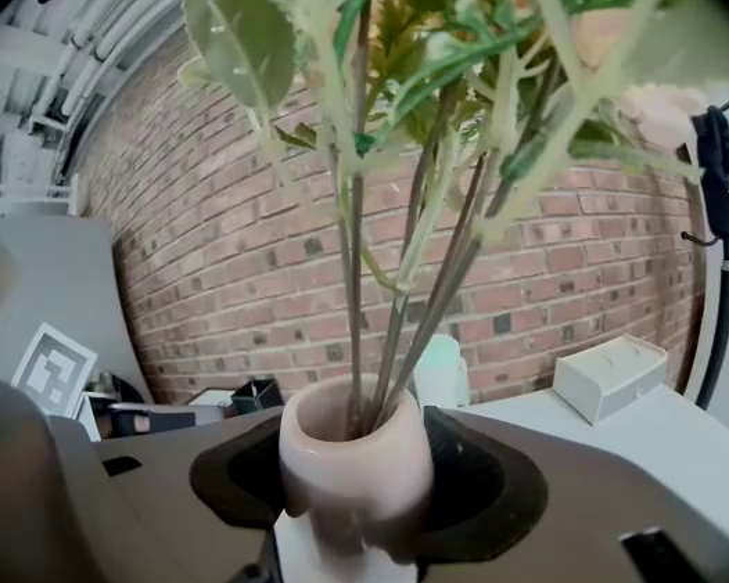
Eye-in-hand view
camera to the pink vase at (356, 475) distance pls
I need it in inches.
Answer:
2.3 inches
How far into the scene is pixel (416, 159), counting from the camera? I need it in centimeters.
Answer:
37.7 centimeters
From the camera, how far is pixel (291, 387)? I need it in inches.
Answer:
18.8 inches
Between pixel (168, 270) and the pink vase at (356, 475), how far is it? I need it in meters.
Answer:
0.744 meters
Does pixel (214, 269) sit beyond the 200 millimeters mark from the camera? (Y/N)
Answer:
Y
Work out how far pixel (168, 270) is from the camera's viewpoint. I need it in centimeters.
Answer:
49.3 centimeters
